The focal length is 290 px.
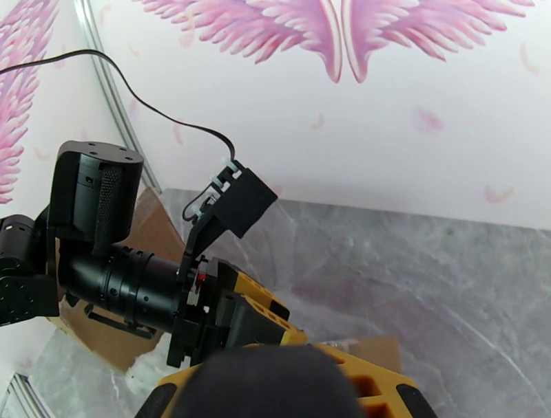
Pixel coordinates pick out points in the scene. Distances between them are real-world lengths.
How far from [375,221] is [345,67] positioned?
0.297 meters

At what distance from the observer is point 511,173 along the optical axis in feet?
1.306

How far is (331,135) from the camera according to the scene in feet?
1.696

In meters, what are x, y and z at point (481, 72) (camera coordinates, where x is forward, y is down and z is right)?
(0.326, -0.213, 0.306)

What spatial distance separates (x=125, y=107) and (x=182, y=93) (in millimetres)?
227

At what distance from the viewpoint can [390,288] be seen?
1.424 ft

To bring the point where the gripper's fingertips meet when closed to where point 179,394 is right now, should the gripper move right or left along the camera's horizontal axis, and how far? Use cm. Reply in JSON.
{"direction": "left", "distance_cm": 2.8}

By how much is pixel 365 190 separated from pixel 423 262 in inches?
7.29

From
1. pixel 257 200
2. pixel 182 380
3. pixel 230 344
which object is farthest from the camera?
pixel 257 200

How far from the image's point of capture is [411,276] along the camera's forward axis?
440mm

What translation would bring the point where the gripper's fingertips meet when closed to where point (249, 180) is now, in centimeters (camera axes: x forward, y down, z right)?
(11.1, -6.9, -2.6)

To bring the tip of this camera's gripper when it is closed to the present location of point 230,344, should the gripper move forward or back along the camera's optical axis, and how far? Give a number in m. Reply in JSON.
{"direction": "forward", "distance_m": 0.078}

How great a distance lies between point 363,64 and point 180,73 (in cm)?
37.8

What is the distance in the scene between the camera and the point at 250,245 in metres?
0.573

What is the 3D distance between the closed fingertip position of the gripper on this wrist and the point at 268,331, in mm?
89

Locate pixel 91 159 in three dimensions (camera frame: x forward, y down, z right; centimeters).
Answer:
(14.7, -3.1, -11.8)

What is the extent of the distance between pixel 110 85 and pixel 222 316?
28.71 inches

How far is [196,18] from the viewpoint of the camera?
445 mm

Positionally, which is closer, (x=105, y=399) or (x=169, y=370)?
(x=169, y=370)

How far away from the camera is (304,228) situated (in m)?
0.581

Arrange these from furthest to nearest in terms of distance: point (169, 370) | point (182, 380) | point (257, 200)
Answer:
point (169, 370) > point (257, 200) > point (182, 380)

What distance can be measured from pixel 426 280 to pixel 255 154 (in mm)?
420

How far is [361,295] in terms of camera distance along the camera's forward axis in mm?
436

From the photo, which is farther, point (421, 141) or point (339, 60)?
point (421, 141)

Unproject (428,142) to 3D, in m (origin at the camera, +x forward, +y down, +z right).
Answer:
(0.446, -0.116, 0.250)

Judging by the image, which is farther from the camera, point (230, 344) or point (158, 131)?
point (158, 131)

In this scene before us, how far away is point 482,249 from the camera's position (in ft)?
1.437
